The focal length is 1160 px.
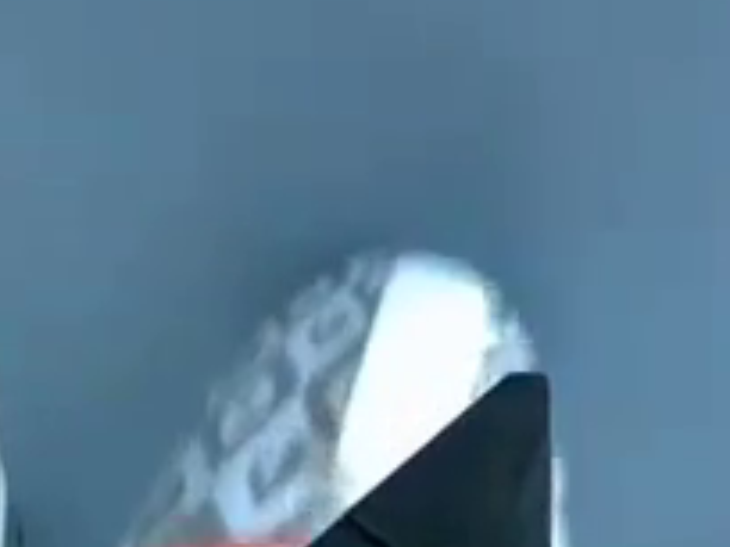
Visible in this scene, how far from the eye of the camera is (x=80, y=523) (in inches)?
13.64

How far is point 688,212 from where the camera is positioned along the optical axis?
0.261 metres

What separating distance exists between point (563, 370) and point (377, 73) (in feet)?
0.289

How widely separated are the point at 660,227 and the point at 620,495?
0.268 feet

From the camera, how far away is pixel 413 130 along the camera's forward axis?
26.6 cm

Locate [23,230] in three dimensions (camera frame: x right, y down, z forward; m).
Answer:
(-0.080, -0.011, 0.301)

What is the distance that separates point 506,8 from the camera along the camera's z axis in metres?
0.247

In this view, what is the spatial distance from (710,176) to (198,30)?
0.118 metres

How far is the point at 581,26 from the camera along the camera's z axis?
0.245 metres

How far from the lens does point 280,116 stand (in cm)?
27.1

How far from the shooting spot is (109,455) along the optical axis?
331 mm

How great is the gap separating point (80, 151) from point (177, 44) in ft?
0.124

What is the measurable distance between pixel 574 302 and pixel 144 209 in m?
0.104

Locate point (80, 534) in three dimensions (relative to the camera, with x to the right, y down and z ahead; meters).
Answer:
(-0.077, 0.073, 0.348)

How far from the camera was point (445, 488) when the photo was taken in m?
0.080

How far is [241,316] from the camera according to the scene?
30.0 cm

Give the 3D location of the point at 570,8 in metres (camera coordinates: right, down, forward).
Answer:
(0.044, -0.056, 0.243)

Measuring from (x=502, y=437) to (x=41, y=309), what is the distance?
0.790 feet
